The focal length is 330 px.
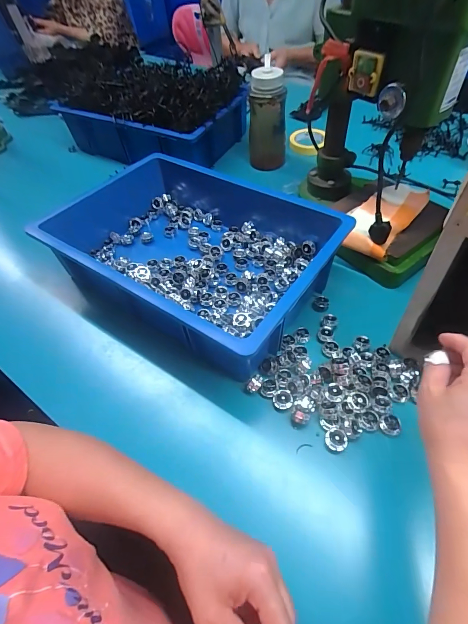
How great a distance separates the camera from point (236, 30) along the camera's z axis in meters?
1.751

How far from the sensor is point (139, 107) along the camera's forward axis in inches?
35.06

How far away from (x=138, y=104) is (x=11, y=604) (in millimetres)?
1009

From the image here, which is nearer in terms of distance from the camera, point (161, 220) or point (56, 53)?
point (161, 220)

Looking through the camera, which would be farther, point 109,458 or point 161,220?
point 161,220

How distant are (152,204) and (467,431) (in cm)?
71.5

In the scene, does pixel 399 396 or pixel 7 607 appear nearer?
pixel 7 607

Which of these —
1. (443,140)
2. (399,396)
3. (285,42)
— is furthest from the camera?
(285,42)

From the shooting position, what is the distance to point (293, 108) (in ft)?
3.499

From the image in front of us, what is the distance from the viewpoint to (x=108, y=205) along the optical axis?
0.729m

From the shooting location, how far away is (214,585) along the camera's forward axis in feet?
0.870

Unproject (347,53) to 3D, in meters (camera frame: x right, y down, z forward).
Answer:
(0.173, -0.396, 0.502)

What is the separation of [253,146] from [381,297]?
578 millimetres

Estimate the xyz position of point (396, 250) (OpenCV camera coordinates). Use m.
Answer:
(0.278, -0.104, 0.556)

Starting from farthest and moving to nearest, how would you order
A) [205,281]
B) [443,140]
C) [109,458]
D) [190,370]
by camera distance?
[443,140] > [205,281] > [190,370] > [109,458]

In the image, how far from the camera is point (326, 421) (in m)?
0.413

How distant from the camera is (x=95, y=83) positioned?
1.014 m

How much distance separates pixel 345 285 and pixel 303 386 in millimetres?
262

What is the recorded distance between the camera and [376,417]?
41.5cm

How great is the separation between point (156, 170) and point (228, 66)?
47.2 cm

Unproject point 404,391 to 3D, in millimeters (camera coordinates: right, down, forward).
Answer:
(227, 106, 434)

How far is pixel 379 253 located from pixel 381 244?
0.017 m

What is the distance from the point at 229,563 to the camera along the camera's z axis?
27.2cm
